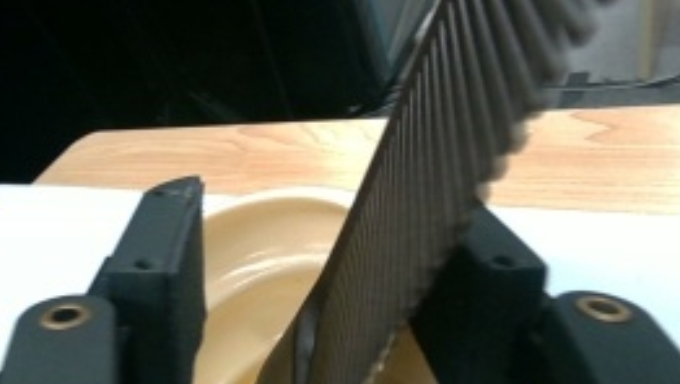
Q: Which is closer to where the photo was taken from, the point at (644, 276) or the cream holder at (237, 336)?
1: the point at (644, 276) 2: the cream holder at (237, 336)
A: 2
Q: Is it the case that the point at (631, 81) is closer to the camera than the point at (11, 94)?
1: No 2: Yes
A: 1
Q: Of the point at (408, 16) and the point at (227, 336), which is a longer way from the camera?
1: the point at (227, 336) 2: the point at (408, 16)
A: 2
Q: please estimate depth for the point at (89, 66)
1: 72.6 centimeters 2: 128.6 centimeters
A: 2
